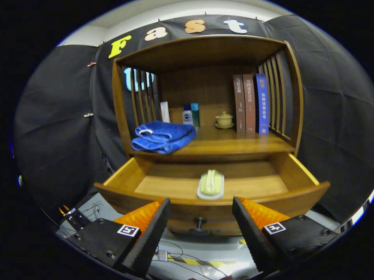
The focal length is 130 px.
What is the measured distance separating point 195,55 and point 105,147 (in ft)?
4.094

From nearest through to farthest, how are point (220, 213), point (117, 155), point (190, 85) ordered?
point (220, 213) < point (190, 85) < point (117, 155)

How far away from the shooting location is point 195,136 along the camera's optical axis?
20.22 inches

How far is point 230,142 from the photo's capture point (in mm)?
402

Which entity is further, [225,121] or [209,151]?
[225,121]

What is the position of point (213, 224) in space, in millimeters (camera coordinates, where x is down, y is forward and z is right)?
(186, 194, 46)

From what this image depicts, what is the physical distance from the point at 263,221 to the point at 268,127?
20.01 inches

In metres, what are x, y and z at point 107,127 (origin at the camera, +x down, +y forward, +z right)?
(-0.151, 1.136, -0.808)

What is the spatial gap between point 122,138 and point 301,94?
550 millimetres

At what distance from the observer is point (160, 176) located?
0.444 metres

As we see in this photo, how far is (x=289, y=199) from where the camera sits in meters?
0.137

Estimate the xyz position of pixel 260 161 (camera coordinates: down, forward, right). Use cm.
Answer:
(9.3, 43.8, 28.4)

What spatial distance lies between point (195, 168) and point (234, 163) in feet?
0.494

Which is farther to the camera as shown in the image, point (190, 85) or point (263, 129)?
point (190, 85)

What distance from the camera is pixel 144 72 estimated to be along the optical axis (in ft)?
1.635

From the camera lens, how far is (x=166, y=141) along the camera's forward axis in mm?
381

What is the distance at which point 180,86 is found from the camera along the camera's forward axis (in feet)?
2.057

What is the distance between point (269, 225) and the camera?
55mm

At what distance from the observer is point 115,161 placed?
4.003ft

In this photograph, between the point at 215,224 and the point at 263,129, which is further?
the point at 263,129

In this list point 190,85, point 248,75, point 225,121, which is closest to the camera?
point 248,75

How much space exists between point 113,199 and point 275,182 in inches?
17.66

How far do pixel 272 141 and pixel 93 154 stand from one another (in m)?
1.492
